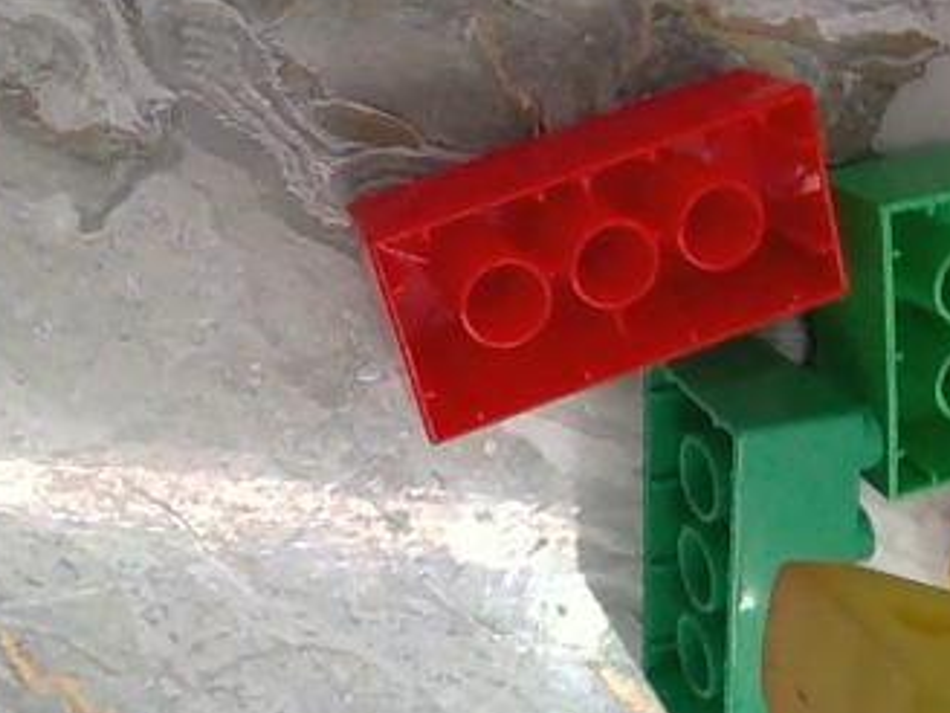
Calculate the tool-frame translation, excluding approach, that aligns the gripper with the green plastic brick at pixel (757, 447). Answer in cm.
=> 5.5 centimeters to the right, then 2.5 centimeters down.
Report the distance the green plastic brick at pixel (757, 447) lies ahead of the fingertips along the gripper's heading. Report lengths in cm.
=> 5.8 centimeters.
